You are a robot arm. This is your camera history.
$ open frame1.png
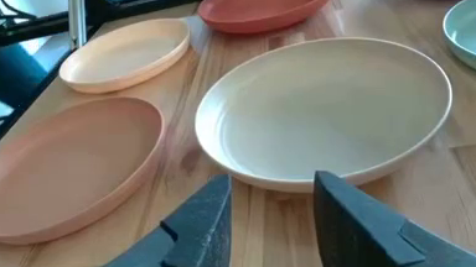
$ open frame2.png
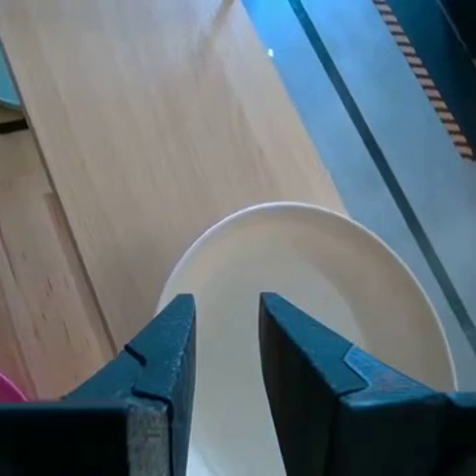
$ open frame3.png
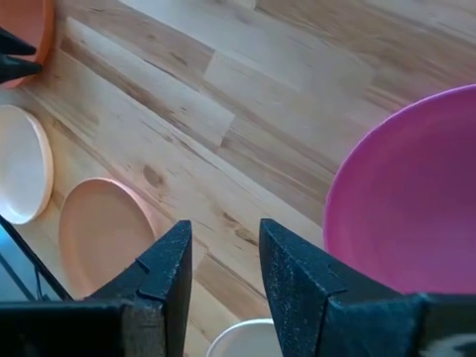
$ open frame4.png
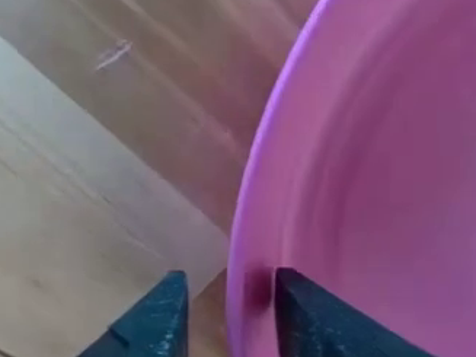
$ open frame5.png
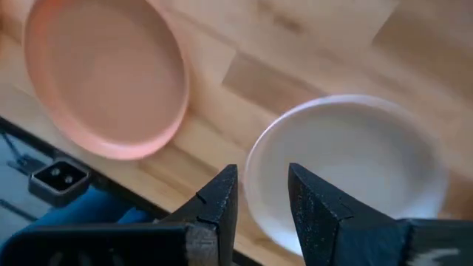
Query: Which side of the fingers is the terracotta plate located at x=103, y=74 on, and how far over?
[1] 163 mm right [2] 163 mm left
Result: [2] 163 mm left
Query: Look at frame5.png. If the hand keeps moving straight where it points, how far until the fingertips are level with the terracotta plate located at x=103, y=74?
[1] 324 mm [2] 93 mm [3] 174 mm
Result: [3] 174 mm
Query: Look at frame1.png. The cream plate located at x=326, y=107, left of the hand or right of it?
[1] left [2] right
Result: [2] right
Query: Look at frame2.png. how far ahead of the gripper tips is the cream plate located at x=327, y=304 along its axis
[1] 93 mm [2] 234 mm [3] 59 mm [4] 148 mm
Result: [4] 148 mm
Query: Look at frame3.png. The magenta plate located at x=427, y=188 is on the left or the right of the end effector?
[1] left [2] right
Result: [2] right
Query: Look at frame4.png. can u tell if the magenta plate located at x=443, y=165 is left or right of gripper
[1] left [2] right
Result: [2] right
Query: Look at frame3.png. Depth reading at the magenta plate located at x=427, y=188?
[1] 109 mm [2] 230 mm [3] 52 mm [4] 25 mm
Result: [2] 230 mm
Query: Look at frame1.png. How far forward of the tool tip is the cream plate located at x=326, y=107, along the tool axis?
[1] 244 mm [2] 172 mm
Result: [1] 244 mm
